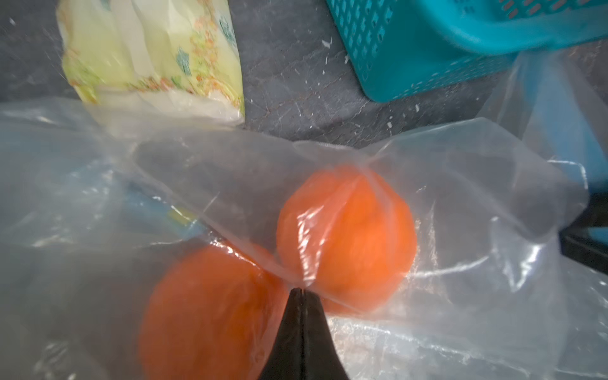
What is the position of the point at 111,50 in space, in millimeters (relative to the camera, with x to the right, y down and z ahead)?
(-114, -73, 126)

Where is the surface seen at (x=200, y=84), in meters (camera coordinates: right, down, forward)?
(-0.069, -0.062, 0.143)

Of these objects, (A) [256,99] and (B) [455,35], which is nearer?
(B) [455,35]

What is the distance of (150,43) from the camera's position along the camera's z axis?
131mm

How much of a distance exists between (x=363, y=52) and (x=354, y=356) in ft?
0.70

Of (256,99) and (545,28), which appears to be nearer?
(545,28)

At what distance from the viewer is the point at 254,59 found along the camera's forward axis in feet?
0.62

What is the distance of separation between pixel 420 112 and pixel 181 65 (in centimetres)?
20.4

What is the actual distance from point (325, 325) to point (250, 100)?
0.16 m

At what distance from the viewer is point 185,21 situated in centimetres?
14.3

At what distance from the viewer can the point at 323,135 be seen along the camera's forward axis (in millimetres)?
183

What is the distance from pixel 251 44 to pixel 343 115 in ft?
0.34

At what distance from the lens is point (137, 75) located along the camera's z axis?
129 mm

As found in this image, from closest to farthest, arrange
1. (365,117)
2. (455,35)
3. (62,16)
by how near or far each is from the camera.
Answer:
1. (455,35)
2. (62,16)
3. (365,117)

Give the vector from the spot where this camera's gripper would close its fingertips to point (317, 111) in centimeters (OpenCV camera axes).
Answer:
(1.3, -10.9, 9.2)

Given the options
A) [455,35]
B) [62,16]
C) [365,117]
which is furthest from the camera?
[365,117]

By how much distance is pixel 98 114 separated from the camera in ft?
0.44

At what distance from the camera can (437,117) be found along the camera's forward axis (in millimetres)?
207

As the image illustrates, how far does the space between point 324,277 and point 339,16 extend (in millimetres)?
203

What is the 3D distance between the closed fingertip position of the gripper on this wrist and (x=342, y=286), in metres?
0.02

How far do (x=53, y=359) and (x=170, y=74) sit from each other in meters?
0.16

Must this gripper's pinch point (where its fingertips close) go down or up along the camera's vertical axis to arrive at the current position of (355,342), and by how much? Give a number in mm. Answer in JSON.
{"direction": "down", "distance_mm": 55}

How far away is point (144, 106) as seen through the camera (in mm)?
134

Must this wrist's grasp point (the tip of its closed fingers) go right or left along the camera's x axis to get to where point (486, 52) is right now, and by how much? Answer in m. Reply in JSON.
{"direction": "right", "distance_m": 0.086}

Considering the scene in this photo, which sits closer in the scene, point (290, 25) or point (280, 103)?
point (280, 103)

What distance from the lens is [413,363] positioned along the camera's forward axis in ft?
0.49

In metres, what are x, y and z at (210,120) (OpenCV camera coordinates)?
(-0.067, -0.042, 0.153)
